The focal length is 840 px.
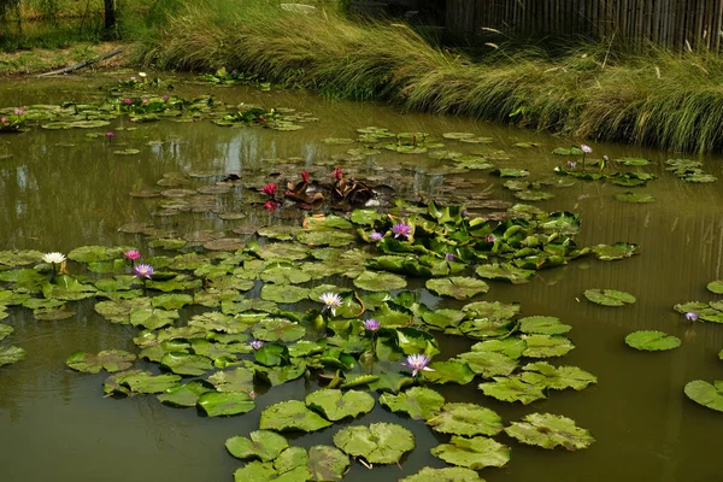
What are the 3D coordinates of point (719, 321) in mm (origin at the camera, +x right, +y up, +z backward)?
(1296, -290, -3023)

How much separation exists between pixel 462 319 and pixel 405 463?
910mm

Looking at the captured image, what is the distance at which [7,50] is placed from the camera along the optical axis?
34.4 feet

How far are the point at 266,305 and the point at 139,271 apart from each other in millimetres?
530

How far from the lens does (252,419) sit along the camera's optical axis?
241 centimetres

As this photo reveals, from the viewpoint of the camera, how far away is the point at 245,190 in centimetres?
483

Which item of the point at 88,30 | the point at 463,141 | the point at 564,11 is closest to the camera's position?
the point at 463,141

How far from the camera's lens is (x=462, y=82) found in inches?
288

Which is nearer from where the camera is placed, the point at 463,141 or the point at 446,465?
the point at 446,465

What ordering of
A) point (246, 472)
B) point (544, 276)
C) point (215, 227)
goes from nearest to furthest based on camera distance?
point (246, 472) < point (544, 276) < point (215, 227)

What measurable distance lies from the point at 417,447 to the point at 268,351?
66 cm

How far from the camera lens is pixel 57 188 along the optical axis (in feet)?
16.2

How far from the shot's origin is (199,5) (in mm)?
10930

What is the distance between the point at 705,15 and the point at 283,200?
171 inches

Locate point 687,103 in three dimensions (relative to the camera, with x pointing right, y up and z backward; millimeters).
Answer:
(2300, 974, -5902)

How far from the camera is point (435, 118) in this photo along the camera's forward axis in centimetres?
726

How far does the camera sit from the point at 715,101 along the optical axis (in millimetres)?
5777

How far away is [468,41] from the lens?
328 inches

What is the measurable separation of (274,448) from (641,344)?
136 centimetres

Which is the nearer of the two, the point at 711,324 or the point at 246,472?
the point at 246,472

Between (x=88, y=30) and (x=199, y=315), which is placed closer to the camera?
(x=199, y=315)

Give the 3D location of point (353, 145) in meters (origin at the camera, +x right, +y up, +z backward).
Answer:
(-0.06, 0.70, -6.10)

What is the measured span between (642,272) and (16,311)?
8.28 ft
